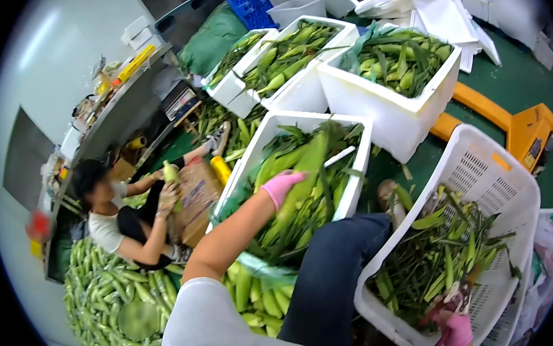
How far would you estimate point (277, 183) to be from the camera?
465 mm

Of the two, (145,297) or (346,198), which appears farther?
(145,297)

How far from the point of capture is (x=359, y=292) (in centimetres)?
36.4

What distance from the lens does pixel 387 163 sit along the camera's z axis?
2.801 feet

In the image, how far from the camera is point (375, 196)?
2.628 ft

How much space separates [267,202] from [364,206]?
0.537m

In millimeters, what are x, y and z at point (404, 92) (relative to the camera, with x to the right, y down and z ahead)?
(391, -244, 472)

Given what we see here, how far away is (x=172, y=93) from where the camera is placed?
1.671 meters

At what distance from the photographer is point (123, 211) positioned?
2.392 ft

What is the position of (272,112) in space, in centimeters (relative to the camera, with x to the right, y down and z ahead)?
(-1.7, -26.4, 82.9)

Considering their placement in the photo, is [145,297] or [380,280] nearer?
[380,280]

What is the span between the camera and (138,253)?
0.669 metres

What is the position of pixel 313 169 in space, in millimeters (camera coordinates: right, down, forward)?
(100, -8, 533)

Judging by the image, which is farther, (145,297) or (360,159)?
(145,297)

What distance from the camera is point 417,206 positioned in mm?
407

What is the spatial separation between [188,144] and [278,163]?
47.73 inches

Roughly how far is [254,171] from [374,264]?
0.585 meters

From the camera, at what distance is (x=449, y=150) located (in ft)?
1.396

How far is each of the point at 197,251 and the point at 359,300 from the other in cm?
37.4

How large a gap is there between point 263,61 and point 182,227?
95.0 centimetres

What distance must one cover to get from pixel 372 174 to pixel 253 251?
24.84 inches
